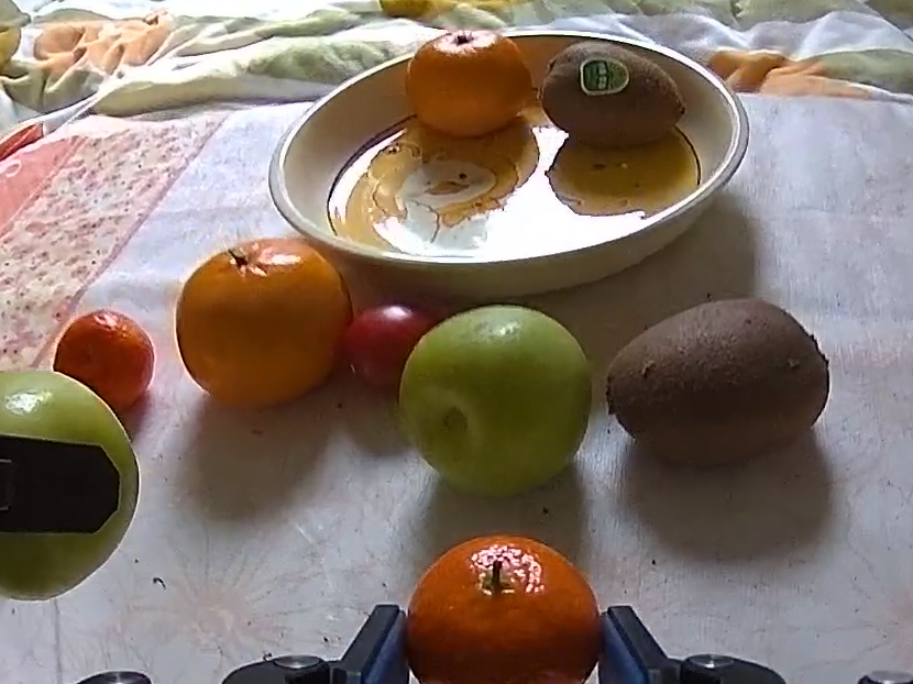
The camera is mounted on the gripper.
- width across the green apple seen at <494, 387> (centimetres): 5.3
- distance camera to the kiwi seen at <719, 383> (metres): 0.218
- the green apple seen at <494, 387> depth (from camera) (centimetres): 21.5
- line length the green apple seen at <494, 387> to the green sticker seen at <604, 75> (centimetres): 18.0
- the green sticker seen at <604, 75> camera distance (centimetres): 32.1
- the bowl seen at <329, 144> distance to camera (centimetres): 36.1
